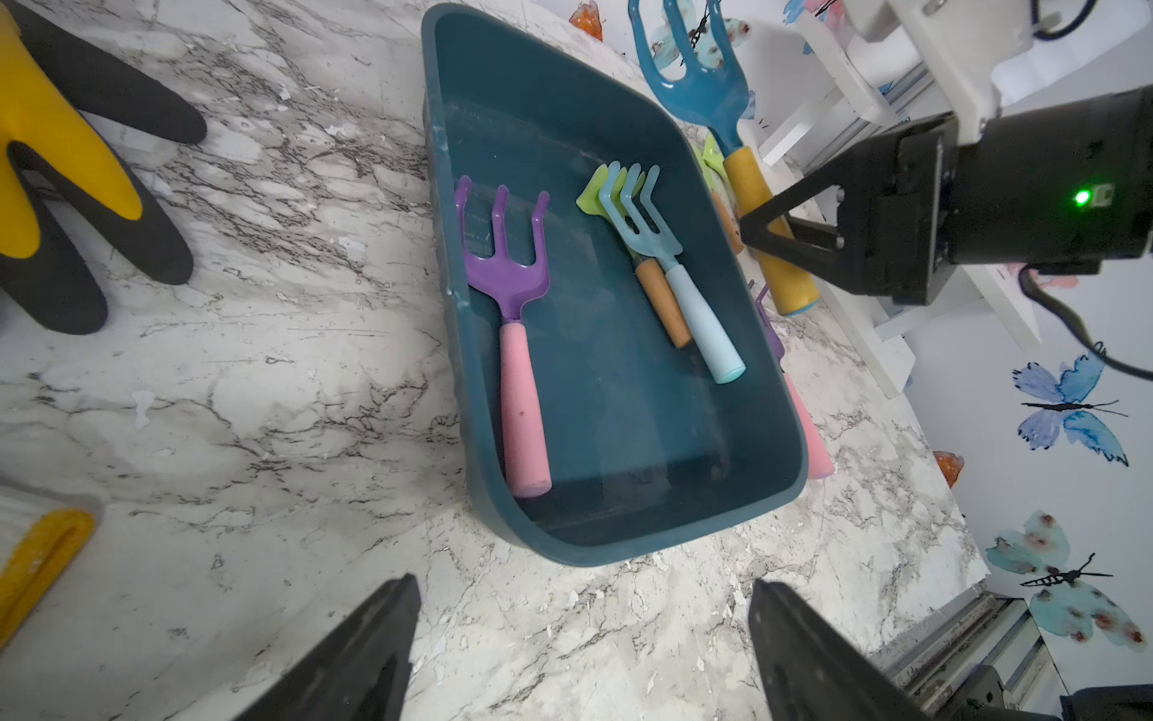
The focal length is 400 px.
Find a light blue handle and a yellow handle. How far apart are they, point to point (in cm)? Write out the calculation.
Light blue handle: pixel (722, 358), depth ≈ 31.9 cm
Yellow handle: pixel (790, 276), depth ≈ 22.1 cm
Gap across the image ≈ 4.0 cm
Depth gap = 31.9 - 22.1 = 9.8 cm
Straight-line distance = √(gap across the image² + depth gap²) = √(4.0² + 9.8²) = 10.6 cm
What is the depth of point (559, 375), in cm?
28.3
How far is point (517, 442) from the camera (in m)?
0.23
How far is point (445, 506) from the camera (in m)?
0.22
